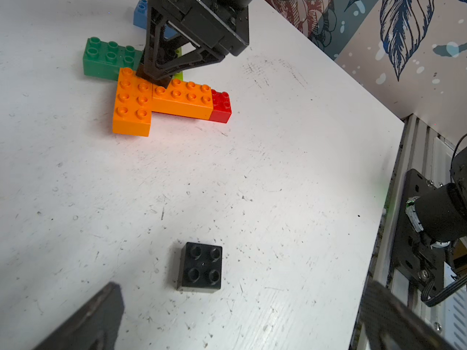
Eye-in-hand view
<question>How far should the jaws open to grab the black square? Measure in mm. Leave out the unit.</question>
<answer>32</answer>
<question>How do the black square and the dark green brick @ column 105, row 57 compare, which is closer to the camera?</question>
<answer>black square</answer>
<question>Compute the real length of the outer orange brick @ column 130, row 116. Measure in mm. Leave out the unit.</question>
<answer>57</answer>
